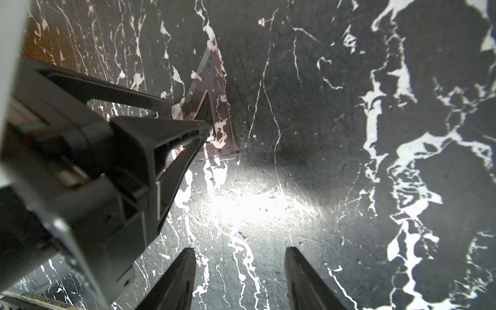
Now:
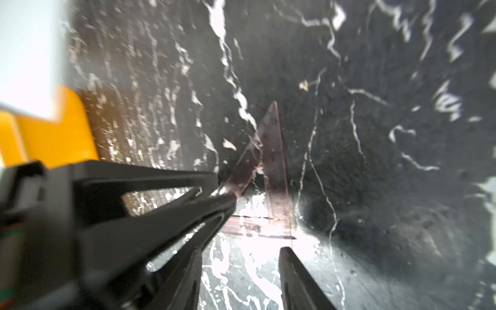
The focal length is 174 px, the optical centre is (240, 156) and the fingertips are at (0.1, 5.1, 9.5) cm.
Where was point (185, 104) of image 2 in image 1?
[153, 34]
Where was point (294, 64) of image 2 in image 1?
[255, 3]
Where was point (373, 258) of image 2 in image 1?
[302, 160]
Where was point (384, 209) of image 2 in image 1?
[310, 121]
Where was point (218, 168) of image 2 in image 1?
[184, 99]
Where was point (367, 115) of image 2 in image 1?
[304, 48]
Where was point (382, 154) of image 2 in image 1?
[312, 79]
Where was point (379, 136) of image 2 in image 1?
[310, 65]
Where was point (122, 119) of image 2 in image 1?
[74, 50]
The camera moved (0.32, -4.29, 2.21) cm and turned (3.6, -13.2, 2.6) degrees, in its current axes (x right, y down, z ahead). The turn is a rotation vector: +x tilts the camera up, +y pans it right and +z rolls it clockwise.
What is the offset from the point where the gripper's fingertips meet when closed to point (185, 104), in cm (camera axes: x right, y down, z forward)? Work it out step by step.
Same point in image 1: (153, 34)
Lens distortion: small, but non-square pixels can throw off triangulation
Estimated depth ≈ 14.2 cm
Right of the camera ≈ -4.5 cm
Down from the camera ≈ -4.0 cm
From the fingertips = (right, down, depth) - fingertips = (-4.5, -4.0, 14.2) - (0.1, 5.1, 9.5) = (-4.6, -9.1, 4.7) cm
Between the fingers? no
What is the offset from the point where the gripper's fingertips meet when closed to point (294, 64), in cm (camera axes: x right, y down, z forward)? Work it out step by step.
Same point in image 1: (255, 3)
Lens distortion: small, but non-square pixels can throw off triangulation
Estimated depth ≈ 9.5 cm
Right of the camera ≈ 3.0 cm
Down from the camera ≈ -4.7 cm
From the fingertips = (right, down, depth) - fingertips = (3.0, -4.7, 9.5) - (0.1, 5.1, 9.5) = (2.9, -9.8, 0.0) cm
Between the fingers? no
